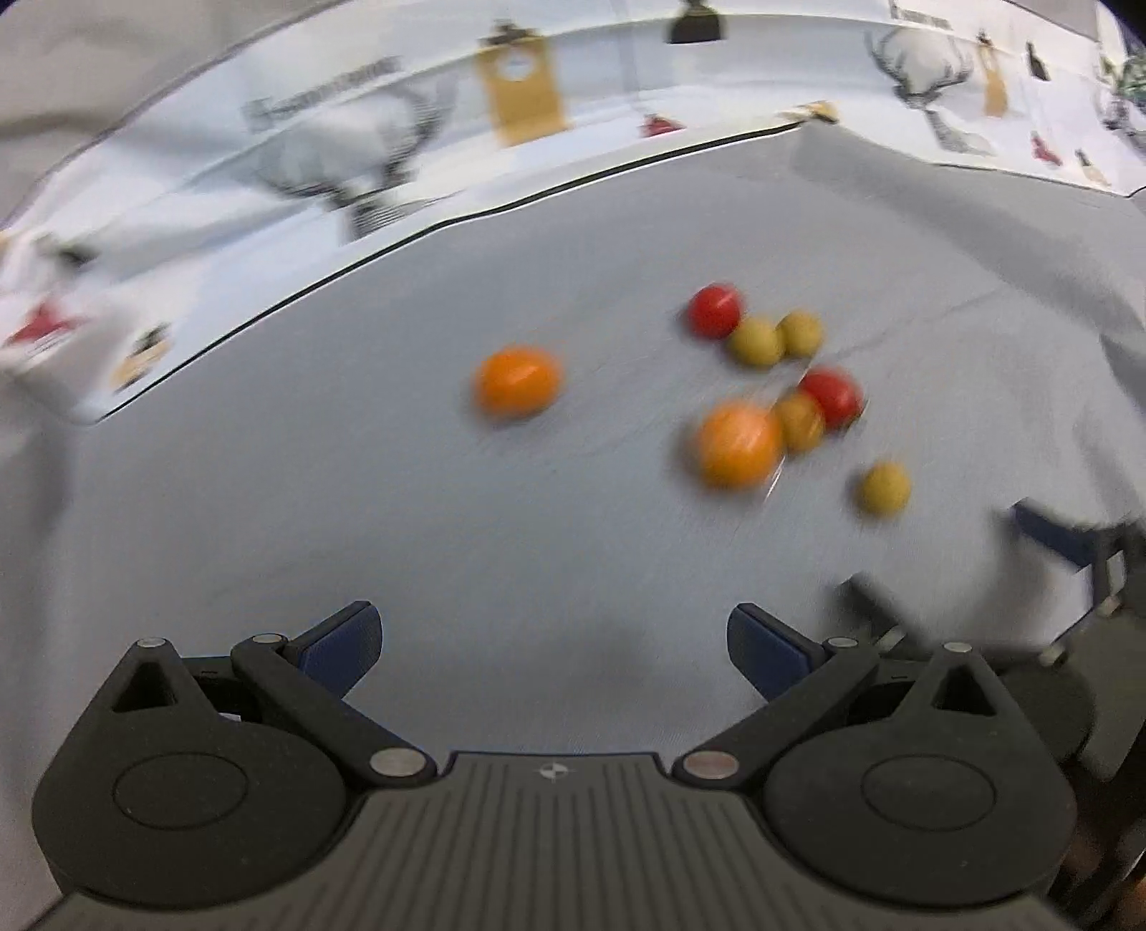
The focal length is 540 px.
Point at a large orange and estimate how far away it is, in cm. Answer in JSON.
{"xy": [738, 437], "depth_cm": 21.5}
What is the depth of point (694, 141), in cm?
33.8
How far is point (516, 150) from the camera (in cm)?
38.7
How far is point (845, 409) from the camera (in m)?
0.226
